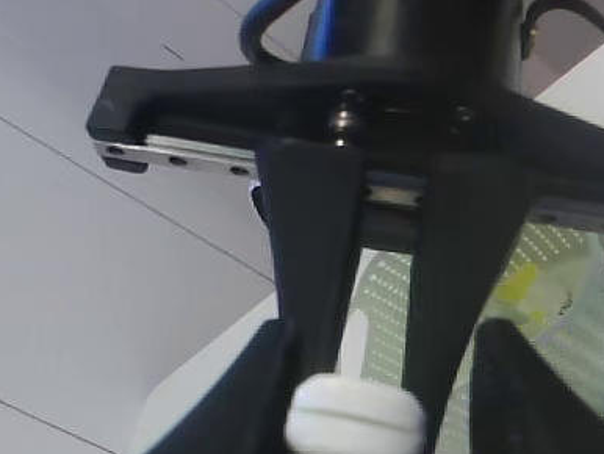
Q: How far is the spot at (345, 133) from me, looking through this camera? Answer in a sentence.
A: Looking through the camera, the spot at (345, 133) is about 17.7 cm away.
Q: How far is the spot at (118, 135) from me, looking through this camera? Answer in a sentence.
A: Looking through the camera, the spot at (118, 135) is about 18.0 cm away.
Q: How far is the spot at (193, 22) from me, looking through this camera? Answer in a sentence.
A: Looking through the camera, the spot at (193, 22) is about 153.6 cm away.
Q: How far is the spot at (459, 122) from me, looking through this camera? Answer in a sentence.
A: Looking through the camera, the spot at (459, 122) is about 17.4 cm away.
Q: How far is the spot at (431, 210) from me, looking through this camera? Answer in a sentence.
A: Looking through the camera, the spot at (431, 210) is about 17.2 cm away.
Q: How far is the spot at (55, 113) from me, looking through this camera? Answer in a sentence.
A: Looking through the camera, the spot at (55, 113) is about 121.5 cm away.
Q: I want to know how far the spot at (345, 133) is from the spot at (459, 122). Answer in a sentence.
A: The actual distance between the spot at (345, 133) and the spot at (459, 122) is close to 2.7 cm.
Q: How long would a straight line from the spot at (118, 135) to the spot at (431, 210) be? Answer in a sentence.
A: The spot at (118, 135) and the spot at (431, 210) sit about 7.3 cm from each other.
